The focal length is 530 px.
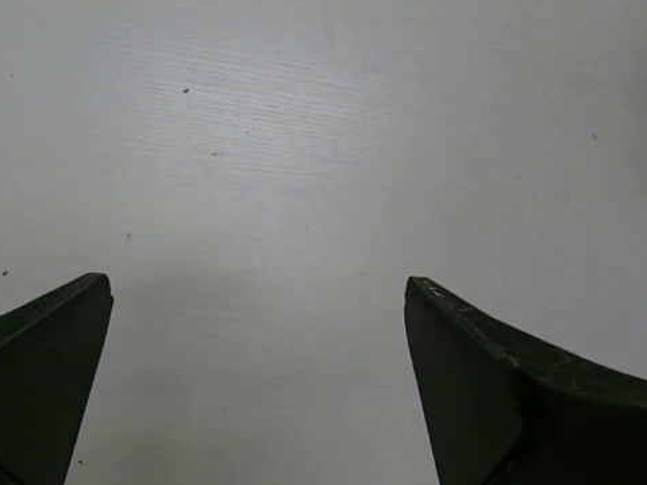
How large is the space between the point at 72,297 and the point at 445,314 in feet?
0.278

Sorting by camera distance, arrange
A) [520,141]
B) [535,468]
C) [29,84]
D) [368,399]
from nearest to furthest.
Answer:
[535,468] < [29,84] < [368,399] < [520,141]

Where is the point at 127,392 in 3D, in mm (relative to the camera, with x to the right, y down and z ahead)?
(-120, 92, 316)

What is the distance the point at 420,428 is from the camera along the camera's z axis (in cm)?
36.3

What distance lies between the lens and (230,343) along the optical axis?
33.3 centimetres

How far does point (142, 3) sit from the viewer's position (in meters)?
0.324

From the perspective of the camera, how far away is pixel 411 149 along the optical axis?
36.6cm

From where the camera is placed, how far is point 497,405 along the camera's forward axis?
0.091m

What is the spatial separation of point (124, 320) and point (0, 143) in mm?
131

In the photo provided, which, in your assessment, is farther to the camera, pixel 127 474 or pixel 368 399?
pixel 368 399

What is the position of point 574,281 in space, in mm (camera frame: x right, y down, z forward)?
(178, 28, 395)

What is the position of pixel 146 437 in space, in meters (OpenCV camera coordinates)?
(-0.109, 0.119, 0.319)

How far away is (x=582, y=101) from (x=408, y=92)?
0.135 metres

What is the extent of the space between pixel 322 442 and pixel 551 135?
0.267 m

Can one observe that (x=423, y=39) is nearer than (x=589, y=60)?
Yes

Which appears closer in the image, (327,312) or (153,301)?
(153,301)

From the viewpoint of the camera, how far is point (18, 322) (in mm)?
99

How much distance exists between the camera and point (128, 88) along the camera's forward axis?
1.051 feet

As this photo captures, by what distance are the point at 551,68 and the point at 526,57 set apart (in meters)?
0.021

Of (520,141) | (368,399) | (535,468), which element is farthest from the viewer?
(520,141)

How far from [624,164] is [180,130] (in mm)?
322

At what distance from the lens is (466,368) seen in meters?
0.105

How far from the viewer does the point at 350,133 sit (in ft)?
1.168
